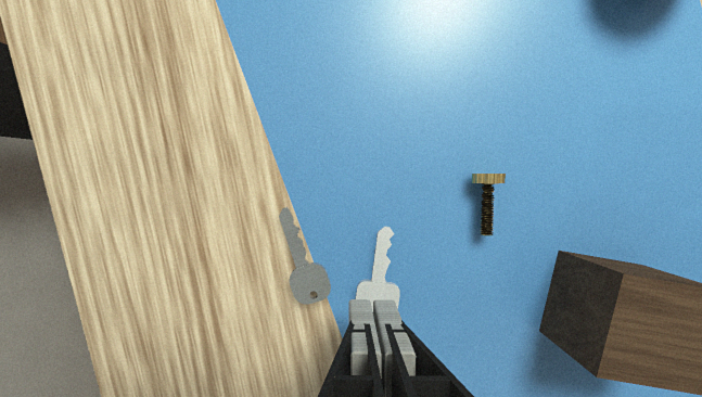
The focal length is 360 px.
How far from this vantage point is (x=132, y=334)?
182 millimetres

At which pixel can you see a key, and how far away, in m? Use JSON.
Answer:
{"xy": [379, 272], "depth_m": 0.179}

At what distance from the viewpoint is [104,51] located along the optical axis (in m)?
0.172

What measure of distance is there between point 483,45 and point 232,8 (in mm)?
118

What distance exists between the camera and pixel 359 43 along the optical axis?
0.570 ft

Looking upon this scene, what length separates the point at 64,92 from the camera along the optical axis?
173 millimetres

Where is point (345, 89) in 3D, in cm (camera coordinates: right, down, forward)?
(-0.3, -5.2, 17.5)

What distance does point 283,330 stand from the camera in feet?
0.601

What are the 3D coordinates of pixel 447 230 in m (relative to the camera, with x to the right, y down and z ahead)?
(0.048, 0.016, 0.181)

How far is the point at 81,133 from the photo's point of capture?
175 millimetres

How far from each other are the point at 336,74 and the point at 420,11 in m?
0.048

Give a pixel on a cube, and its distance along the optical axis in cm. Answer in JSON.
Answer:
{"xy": [634, 321], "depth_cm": 14.2}

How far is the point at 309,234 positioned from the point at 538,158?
0.117 metres

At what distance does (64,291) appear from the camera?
0.598 m

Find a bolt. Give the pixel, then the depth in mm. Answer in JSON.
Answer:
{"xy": [487, 199], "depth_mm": 171}

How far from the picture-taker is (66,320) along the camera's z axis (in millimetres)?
590
